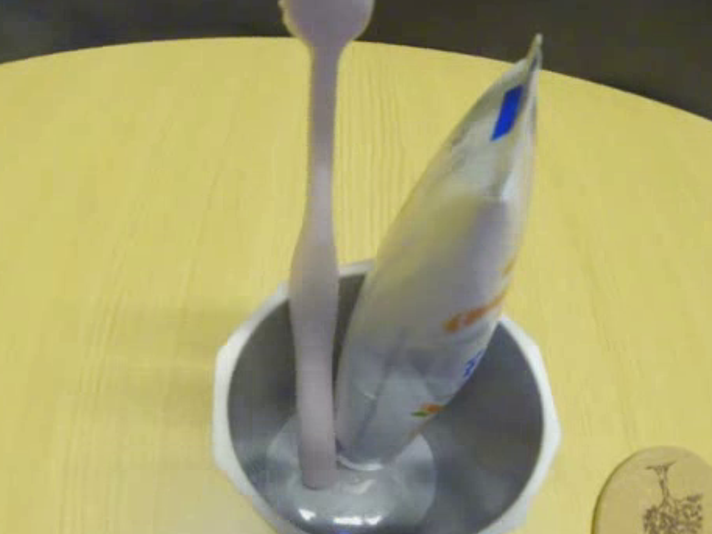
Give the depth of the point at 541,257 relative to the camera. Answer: About 255 mm from the camera.
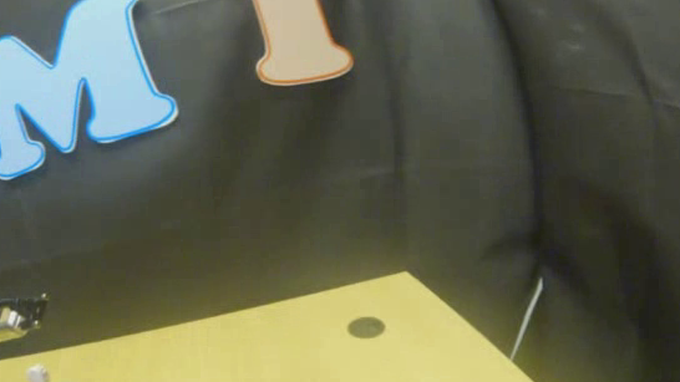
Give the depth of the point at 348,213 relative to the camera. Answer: About 667 mm from the camera.
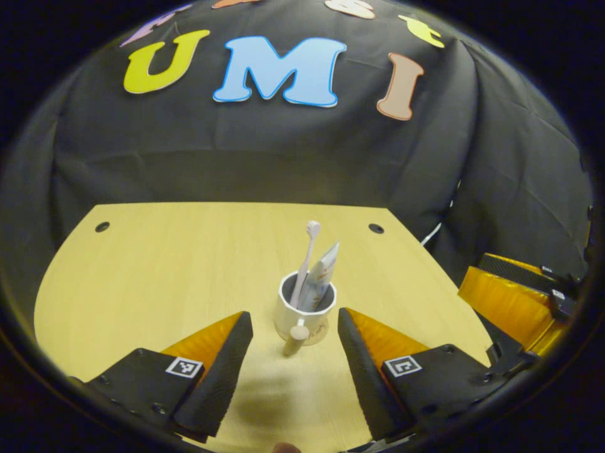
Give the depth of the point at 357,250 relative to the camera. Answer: About 489 mm from the camera.
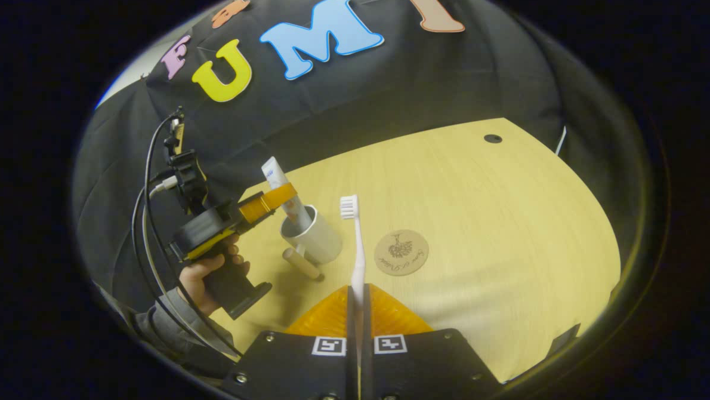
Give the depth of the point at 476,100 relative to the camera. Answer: About 437 mm from the camera.
